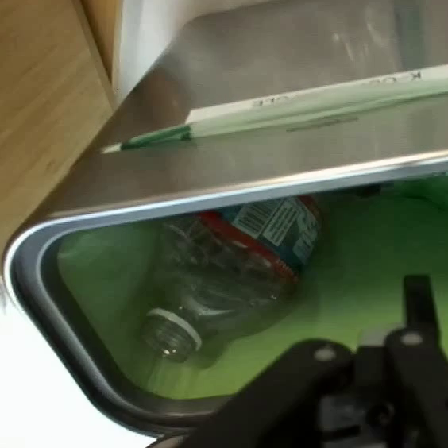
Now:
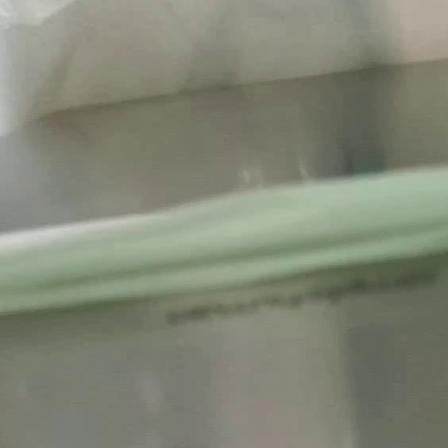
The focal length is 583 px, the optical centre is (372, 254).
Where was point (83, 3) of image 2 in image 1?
out of view
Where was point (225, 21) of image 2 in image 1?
out of view
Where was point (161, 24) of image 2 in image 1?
out of view
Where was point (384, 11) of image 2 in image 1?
out of view
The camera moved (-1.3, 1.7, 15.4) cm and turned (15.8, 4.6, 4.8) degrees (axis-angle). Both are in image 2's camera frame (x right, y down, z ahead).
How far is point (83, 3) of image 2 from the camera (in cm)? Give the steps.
Match in image 1: out of view, so can't triangulate
Estimated depth ≈ 19.7 cm
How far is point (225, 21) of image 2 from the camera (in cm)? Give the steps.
Match in image 1: out of view, so can't triangulate
Estimated depth ≈ 20.5 cm
